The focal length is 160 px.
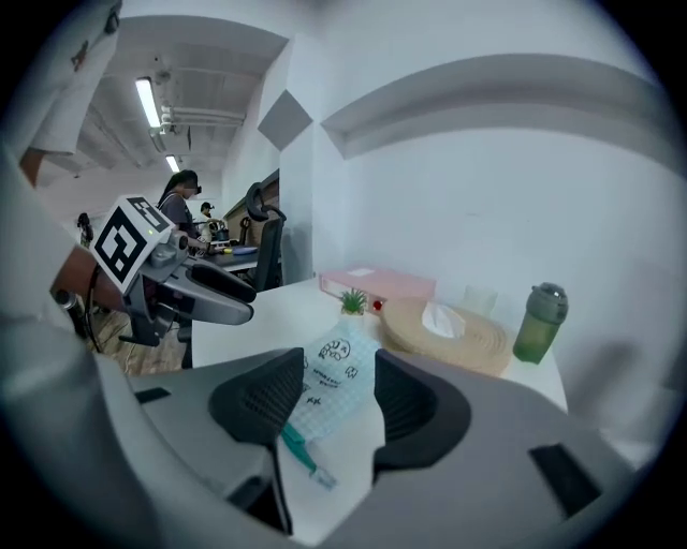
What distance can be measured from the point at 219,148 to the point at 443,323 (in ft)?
16.939

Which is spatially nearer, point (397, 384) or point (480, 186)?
point (397, 384)

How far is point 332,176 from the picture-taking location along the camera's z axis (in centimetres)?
71.4

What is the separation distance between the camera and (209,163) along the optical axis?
315.3 cm

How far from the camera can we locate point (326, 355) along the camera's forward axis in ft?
0.698

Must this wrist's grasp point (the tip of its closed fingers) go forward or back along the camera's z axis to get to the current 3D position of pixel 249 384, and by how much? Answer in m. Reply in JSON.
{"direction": "back", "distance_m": 0.056}

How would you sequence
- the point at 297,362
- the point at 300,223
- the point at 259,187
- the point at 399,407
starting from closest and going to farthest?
the point at 399,407, the point at 297,362, the point at 259,187, the point at 300,223

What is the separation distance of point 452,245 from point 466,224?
80mm

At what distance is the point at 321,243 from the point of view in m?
0.760

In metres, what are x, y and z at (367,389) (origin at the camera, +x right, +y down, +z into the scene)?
(0.035, 0.166, 0.197)

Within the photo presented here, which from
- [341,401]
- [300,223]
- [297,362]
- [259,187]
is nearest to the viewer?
[297,362]

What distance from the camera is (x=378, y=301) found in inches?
15.29

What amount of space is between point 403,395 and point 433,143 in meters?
0.689

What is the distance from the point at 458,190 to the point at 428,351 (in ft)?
1.673

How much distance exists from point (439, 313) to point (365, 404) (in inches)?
7.20

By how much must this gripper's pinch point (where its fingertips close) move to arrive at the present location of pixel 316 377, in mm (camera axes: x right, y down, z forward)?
(-31, 99, 99)

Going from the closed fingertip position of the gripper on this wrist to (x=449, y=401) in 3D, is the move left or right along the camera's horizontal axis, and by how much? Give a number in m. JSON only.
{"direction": "right", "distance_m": 0.043}

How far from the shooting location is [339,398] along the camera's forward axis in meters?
0.174

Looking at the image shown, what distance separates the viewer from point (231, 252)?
1.383 metres

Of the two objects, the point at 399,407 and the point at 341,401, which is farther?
the point at 341,401

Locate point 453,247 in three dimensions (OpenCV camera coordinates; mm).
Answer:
(366, -81, 471)

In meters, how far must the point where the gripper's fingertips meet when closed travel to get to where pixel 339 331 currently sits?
0.134

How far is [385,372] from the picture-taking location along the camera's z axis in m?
0.078

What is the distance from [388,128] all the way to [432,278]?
635 mm

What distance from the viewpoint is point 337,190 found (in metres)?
0.751

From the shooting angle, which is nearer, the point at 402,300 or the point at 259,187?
the point at 402,300

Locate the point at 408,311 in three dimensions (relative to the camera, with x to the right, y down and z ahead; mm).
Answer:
(115, 70, 267)
